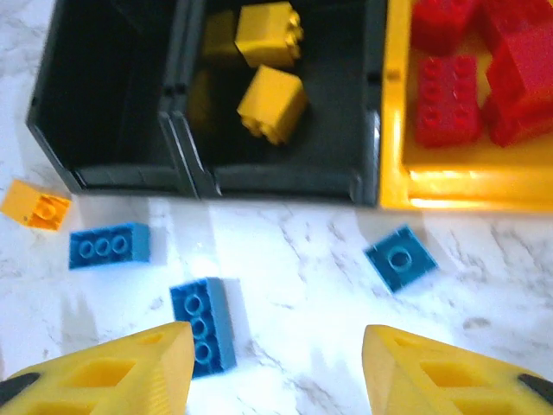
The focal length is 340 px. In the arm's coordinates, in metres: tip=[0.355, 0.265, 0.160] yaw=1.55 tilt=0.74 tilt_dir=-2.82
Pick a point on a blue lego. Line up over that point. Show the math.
Blue lego: pixel (199, 300)
Where the gripper would land: (342, 316)
Gap right in the image ≈ -0.095 m
Gap up in the image ≈ 0.010 m
Image right, in the arm's axes = (cos(yaw), sin(yaw)) = (cos(1.55), sin(1.55)) = (0.021, 1.000)
Image up, in the arm's axes = (-sin(yaw), cos(yaw)) = (-1.000, 0.021)
Move = gap right × image right + gap up × image up = -0.095 × (0.021, 1.000) + 0.010 × (-1.000, 0.021) = (-0.012, -0.095) m
New position = tip + move = (0.355, 0.265) + (-0.012, -0.095) = (0.343, 0.170) m
Length of the move = √((-0.012)² + (-0.095)²) = 0.096 m
Lined up already (within 0.02 m)? 0.096 ≥ 0.02, so no
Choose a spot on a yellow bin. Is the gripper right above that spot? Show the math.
Yellow bin: pixel (485, 176)
Where the gripper would land: (342, 316)
Gap right in the image ≈ 0.083 m
Gap up in the image ≈ 0.075 m
Image right, in the arm's axes = (cos(yaw), sin(yaw)) = (cos(1.55), sin(1.55)) = (0.021, 1.000)
Image up, in the arm's axes = (-sin(yaw), cos(yaw)) = (-1.000, 0.021)
Move = gap right × image right + gap up × image up = 0.083 × (0.021, 1.000) + 0.075 × (-1.000, 0.021) = (-0.073, 0.085) m
New position = tip + move = (0.355, 0.265) + (-0.073, 0.085) = (0.282, 0.350) m
Length of the move = √((-0.073)² + 0.085²) = 0.112 m
Lined up (within 0.02 m)? 0.112 ≥ 0.02, so no
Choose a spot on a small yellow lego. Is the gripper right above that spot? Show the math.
Small yellow lego: pixel (33, 207)
Where the gripper would land: (342, 316)
Gap right in the image ≈ -0.251 m
Gap up in the image ≈ 0.084 m
Image right, in the arm's axes = (cos(yaw), sin(yaw)) = (cos(1.55), sin(1.55)) = (0.021, 1.000)
Image up, in the arm's axes = (-sin(yaw), cos(yaw)) = (-1.000, 0.021)
Move = gap right × image right + gap up × image up = -0.251 × (0.021, 1.000) + 0.084 × (-1.000, 0.021) = (-0.089, -0.249) m
New position = tip + move = (0.355, 0.265) + (-0.089, -0.249) = (0.266, 0.016) m
Length of the move = √((-0.089)² + (-0.249)²) = 0.264 m
Lined up (within 0.02 m)? 0.264 ≥ 0.02, so no
